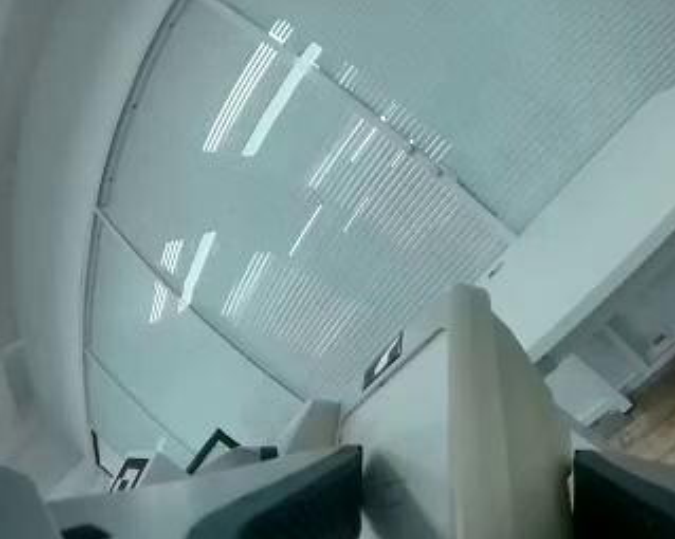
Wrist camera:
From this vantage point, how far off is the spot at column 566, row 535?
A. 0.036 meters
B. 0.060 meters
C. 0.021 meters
B. 0.060 meters

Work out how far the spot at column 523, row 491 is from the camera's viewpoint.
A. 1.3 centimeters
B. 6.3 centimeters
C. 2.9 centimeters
B. 6.3 centimeters

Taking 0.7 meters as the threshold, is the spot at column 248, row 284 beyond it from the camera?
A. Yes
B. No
A. Yes

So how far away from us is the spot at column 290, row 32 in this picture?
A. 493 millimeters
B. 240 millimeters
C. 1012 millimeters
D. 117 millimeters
C. 1012 millimeters

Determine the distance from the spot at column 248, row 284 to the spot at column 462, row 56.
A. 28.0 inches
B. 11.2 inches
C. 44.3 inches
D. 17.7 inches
C. 44.3 inches

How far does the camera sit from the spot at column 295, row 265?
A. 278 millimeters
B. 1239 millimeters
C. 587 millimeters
B. 1239 millimeters

